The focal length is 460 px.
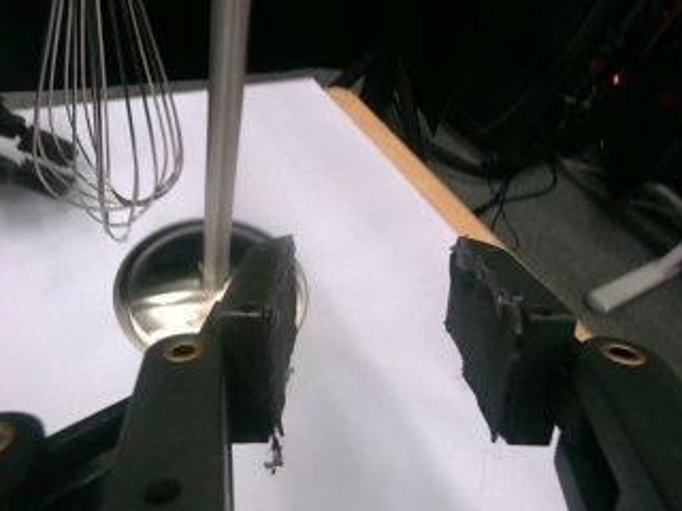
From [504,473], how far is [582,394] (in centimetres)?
30.3

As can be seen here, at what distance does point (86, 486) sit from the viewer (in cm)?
5.9

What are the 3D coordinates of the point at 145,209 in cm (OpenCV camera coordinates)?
(-17.1, -4.0, 40.1)

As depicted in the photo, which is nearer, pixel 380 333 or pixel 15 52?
pixel 380 333

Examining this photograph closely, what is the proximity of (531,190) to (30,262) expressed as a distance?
5.614 feet

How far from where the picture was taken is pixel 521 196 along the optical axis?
170.2 cm

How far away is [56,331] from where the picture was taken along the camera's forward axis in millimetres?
312

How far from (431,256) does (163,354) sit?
1.303 ft

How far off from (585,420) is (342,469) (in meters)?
0.263

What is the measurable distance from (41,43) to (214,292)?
3.710 feet

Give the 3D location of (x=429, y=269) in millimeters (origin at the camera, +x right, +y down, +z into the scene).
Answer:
(82, 13, 437)

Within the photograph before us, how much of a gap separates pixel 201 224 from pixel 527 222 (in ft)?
4.725

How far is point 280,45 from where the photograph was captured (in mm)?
1536

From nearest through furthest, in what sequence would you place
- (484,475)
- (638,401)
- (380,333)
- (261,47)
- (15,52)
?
(638,401) → (484,475) → (380,333) → (15,52) → (261,47)

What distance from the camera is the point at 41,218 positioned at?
36.8cm

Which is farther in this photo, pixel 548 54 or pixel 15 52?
pixel 548 54

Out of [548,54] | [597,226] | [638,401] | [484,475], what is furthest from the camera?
[597,226]

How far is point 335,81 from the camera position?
1526mm

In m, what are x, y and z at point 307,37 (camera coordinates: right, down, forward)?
(-0.113, -0.746, 1.573)

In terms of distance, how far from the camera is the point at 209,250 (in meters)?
0.324

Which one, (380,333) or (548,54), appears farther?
(548,54)

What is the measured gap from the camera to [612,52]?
1.716 m

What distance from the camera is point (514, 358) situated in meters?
0.073
